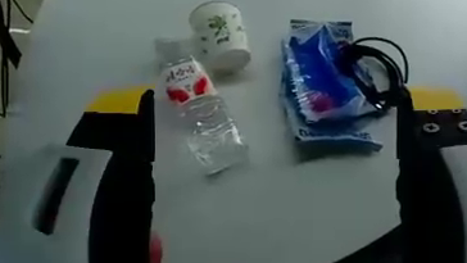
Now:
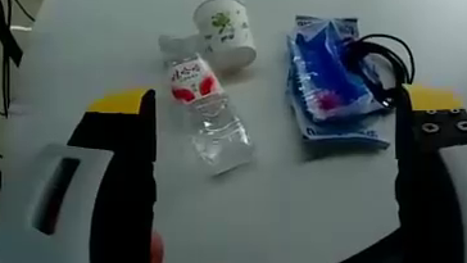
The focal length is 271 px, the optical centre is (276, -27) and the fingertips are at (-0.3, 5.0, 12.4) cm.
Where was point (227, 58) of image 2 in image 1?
[222, 60]
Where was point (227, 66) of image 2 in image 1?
[222, 68]
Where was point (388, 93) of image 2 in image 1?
[381, 95]
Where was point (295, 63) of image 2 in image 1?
[289, 66]
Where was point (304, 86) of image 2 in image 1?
[298, 88]
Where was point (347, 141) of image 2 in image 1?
[339, 143]
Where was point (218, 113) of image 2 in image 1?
[211, 113]
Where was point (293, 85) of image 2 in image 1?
[286, 87]
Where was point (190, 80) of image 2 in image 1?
[184, 81]
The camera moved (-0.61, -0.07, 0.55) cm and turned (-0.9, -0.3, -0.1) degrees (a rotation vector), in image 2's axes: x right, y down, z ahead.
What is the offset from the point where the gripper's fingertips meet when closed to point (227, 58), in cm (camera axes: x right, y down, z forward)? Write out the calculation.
Match in image 1: (222, 60)
Lens distortion: small
Without the rotation = (222, 60) rotated by (0.9, 0.3, 0.1) degrees = (224, 55)
Disparity in x = 224 - 227 = -3 px, too small to triangulate
Depth by eye: about 30.8 cm
Right of the camera: about -5.8 cm
Down from the camera: about 10.0 cm
Offset = (right, down, depth) - fingertips = (-5.8, 10.0, 30.8) - (-0.3, 5.0, 12.4) = (-5.5, 5.0, 18.4) cm
Between the fingers? no
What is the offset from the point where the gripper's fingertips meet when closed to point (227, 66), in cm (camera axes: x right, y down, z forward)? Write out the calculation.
Match in image 1: (222, 68)
Lens distortion: small
Without the rotation = (222, 68) rotated by (0.9, 0.3, 0.1) degrees = (224, 63)
Disparity in x = 224 - 227 = -3 px, too small to triangulate
Depth by eye: about 31.7 cm
Right of the camera: about -6.0 cm
Down from the camera: about 11.4 cm
Offset = (right, down, depth) - fingertips = (-6.0, 11.4, 31.7) - (-0.3, 5.0, 12.4) = (-5.7, 6.4, 19.3) cm
Between the fingers? no
